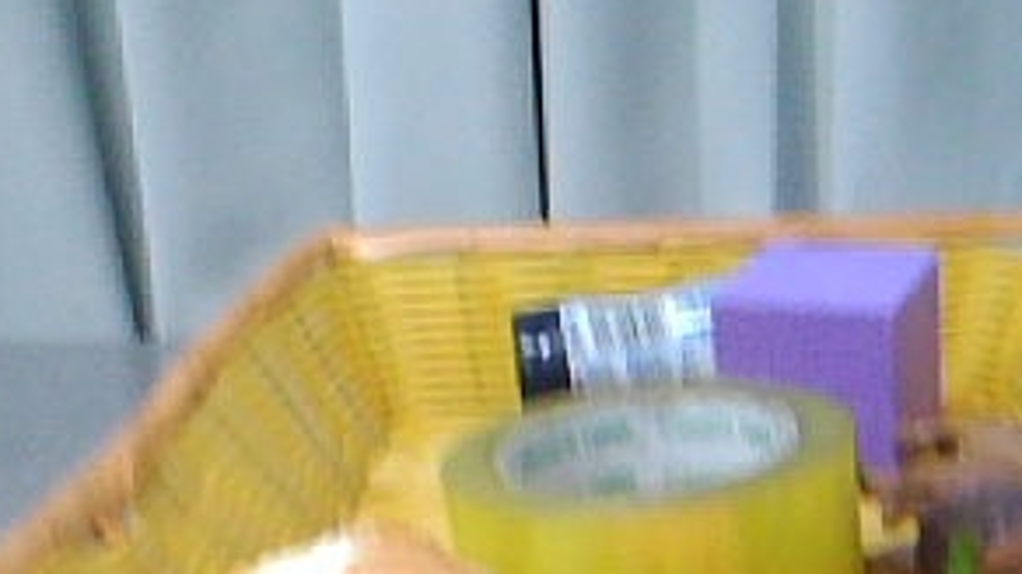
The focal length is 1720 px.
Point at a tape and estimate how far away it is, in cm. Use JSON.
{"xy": [645, 523], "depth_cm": 40.6}
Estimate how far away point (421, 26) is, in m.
0.753
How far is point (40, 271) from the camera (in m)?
0.811
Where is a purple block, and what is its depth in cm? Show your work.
Position in the image: (831, 316)
Opposite edges: (719, 357), (939, 357)
Apparent size = 939 − 719 = 220 px
Physical size ≈ 7.5 cm
Distance from the camera = focal length × physical size ÷ apparent size = 1720 × 7.5 ÷ 220 = 58.6 cm
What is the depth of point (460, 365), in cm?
63.0
